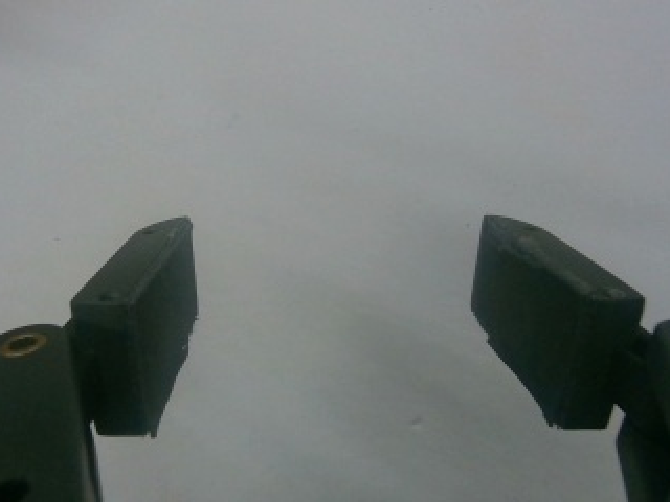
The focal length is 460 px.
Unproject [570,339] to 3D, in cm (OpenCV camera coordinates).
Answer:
(3.8, 1.5, 7.7)

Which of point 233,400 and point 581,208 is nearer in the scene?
point 233,400

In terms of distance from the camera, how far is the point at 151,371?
0.074 m

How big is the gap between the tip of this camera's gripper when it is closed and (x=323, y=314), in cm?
3.5

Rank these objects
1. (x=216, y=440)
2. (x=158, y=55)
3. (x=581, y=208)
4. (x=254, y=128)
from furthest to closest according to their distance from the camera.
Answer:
(x=158, y=55) → (x=254, y=128) → (x=581, y=208) → (x=216, y=440)

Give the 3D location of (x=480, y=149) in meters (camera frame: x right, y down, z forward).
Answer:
(0.053, -0.037, 0.172)

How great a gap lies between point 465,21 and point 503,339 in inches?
6.41

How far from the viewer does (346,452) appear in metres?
0.126

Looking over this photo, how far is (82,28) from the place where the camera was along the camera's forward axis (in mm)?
214

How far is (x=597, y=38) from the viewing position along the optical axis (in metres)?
0.195

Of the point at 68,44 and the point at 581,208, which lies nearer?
the point at 581,208

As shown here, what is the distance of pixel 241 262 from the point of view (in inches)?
6.04

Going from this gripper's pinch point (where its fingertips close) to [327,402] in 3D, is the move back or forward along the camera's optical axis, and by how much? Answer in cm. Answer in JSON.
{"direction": "forward", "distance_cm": 2.0}

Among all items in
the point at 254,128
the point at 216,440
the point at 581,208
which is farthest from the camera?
the point at 254,128

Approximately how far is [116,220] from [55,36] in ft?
0.394

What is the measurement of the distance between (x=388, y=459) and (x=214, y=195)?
106 mm

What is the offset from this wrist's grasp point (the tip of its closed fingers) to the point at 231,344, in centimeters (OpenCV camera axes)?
(-3.3, 2.3, 2.8)

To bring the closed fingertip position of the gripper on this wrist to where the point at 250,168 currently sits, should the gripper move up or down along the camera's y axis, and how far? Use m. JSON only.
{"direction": "up", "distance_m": 0.038}

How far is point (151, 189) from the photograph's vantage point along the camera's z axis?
168mm

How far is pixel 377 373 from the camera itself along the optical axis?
0.446ft

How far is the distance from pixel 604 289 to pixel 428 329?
0.232 ft

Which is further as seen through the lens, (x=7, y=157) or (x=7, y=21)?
(x=7, y=21)

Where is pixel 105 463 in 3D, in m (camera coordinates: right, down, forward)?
(-0.066, 0.061, 0.125)

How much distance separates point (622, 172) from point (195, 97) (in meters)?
0.166

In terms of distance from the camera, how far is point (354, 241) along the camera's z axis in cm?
15.6

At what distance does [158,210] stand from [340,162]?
0.229ft

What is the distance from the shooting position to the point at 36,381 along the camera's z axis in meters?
0.058
